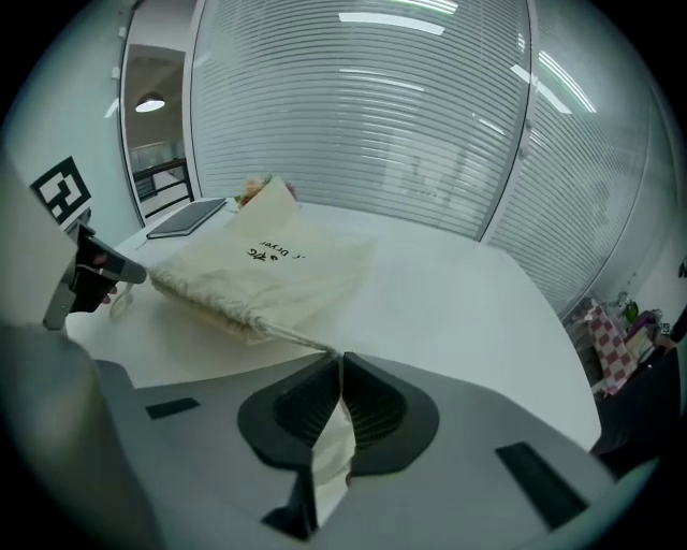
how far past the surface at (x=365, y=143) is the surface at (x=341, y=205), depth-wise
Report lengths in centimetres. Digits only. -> 11.7
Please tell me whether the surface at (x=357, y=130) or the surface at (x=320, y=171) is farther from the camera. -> surface at (x=320, y=171)
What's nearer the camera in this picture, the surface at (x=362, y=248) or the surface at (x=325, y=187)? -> surface at (x=362, y=248)
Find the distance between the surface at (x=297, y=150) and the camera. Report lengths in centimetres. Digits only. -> 39.2
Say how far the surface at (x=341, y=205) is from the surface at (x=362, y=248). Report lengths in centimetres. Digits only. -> 25.9
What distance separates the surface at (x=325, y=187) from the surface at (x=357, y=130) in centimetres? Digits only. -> 18.4
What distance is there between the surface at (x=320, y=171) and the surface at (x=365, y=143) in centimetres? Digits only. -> 14.9
